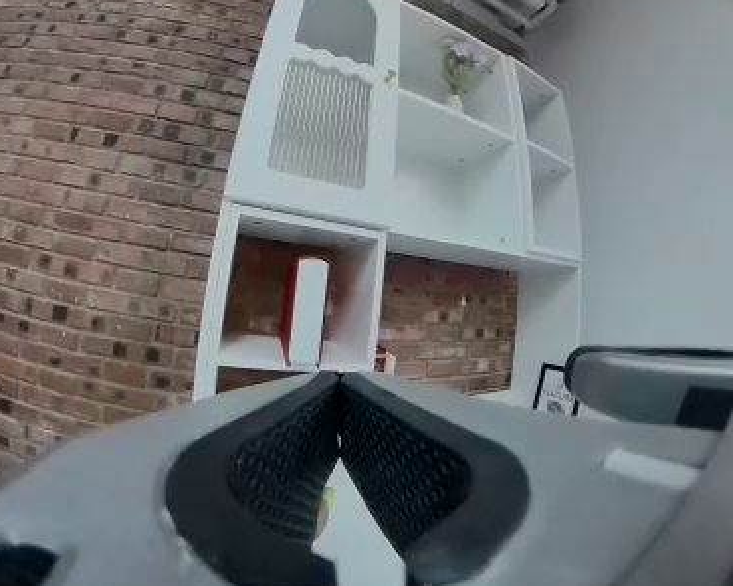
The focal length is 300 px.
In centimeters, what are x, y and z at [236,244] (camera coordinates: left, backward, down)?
(33.1, -71.2, -11.7)

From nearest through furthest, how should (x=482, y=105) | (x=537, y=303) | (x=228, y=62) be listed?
(x=228, y=62), (x=482, y=105), (x=537, y=303)

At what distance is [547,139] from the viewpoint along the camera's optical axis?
0.905m

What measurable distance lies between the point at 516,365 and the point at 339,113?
3.283 ft

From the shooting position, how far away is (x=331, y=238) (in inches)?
23.55

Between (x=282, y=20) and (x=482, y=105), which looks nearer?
(x=282, y=20)

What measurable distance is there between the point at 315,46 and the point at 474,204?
633mm

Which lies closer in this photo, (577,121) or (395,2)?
(395,2)

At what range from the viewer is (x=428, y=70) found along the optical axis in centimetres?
78.7

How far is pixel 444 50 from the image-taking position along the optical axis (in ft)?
2.220

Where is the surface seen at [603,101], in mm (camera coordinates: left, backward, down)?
(-1127, -1009, -807)

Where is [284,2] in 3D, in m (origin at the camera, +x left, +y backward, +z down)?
(0.164, -0.424, -0.600)

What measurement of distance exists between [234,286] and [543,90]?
1202 millimetres

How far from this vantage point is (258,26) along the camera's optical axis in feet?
2.264

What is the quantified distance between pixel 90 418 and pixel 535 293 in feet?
4.507

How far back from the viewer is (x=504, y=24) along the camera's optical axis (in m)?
1.193

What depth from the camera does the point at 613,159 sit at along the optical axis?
3.376ft

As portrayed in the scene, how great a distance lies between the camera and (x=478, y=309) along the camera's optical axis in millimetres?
1057

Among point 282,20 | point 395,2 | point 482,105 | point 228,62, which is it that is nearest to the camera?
point 282,20

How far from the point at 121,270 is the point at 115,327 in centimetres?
14.6

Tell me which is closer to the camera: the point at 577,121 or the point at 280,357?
the point at 280,357

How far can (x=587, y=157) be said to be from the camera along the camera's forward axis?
1130 mm

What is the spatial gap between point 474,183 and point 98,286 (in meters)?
1.095
